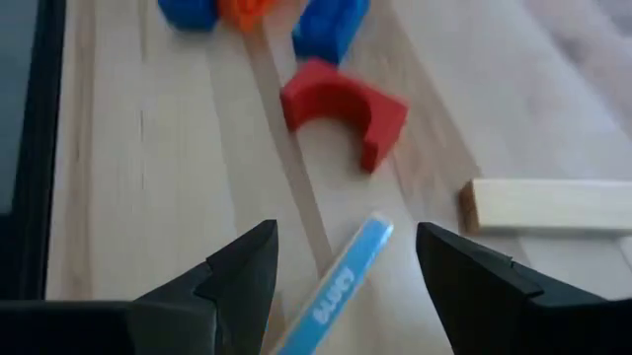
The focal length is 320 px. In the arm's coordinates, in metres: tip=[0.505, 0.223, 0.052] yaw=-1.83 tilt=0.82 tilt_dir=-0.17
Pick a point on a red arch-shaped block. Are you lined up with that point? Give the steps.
Red arch-shaped block: pixel (348, 106)
Where the gripper would land, going straight down: (351, 248)
Error right in the picture ≈ 0.001 m
Error up in the picture ≈ 0.079 m
Picture right, in the arm's axes = (cos(yaw), sin(yaw)) = (cos(-1.83), sin(-1.83)) = (-0.256, -0.967)
Picture up, in the arm's axes = (-sin(yaw), cos(yaw)) = (0.967, -0.256)
Move = error right · picture right + error up · picture up = 0.001 · (-0.256, -0.967) + 0.079 · (0.967, -0.256) = (0.076, -0.021) m
Target = tip + move = (0.505, 0.223) + (0.076, -0.021) = (0.581, 0.202) m
Length of the move = √(0.076² + (-0.021)²) = 0.079 m
Lined up (within 0.02 m)? 0.079 ≥ 0.02, so no
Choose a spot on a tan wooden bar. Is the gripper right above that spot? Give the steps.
Tan wooden bar: pixel (545, 206)
Where the gripper would land, going straight down: (351, 248)
Error right in the picture ≈ 0.087 m
Error up in the picture ≈ 0.021 m
Picture right, in the arm's axes = (cos(yaw), sin(yaw)) = (cos(-1.83), sin(-1.83)) = (-0.256, -0.967)
Picture up, in the arm's axes = (-sin(yaw), cos(yaw)) = (0.967, -0.256)
Move = error right · picture right + error up · picture up = 0.087 · (-0.256, -0.967) + 0.021 · (0.967, -0.256) = (-0.002, -0.090) m
Target = tip + move = (0.505, 0.223) + (-0.002, -0.090) = (0.503, 0.133) m
Length of the move = √((-0.002)² + (-0.090)²) = 0.090 m
Lined up (within 0.02 m)? 0.090 ≥ 0.02, so no
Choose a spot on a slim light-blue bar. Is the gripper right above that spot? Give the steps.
Slim light-blue bar: pixel (338, 281)
Where the gripper would land, going straight down: (351, 248)
Error right in the picture ≈ -0.005 m
Error up in the picture ≈ -0.013 m
Picture right, in the arm's axes = (cos(yaw), sin(yaw)) = (cos(-1.83), sin(-1.83)) = (-0.256, -0.967)
Picture up, in the arm's axes = (-sin(yaw), cos(yaw)) = (0.967, -0.256)
Move = error right · picture right + error up · picture up = -0.005 · (-0.256, -0.967) + (-0.013) · (0.967, -0.256) = (-0.011, 0.008) m
Target = tip + move = (0.505, 0.223) + (-0.011, 0.008) = (0.494, 0.231) m
Length of the move = √((-0.011)² + 0.008²) = 0.014 m
Lined up (within 0.02 m)? 0.014 < 0.02, so yes
